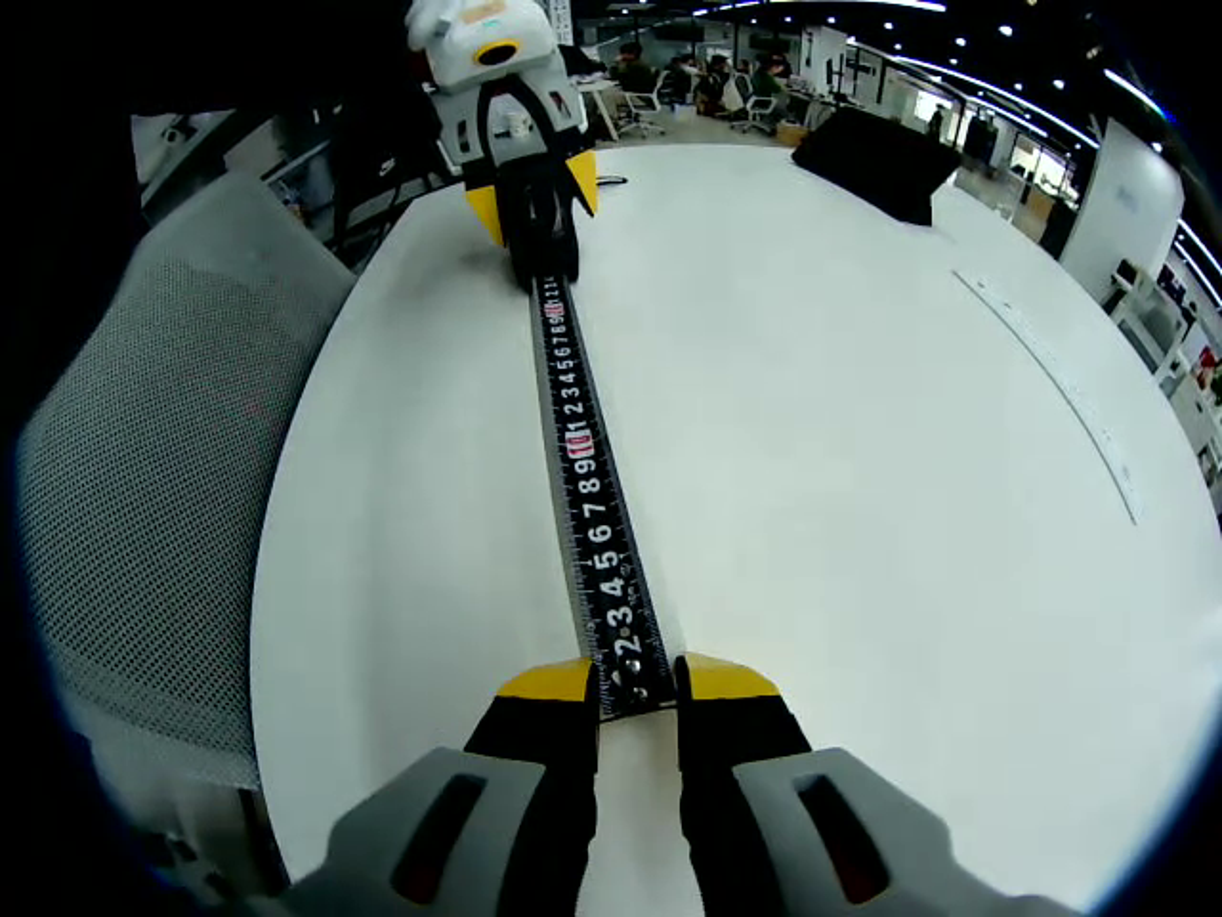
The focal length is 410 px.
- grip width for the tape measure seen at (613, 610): 26 mm.
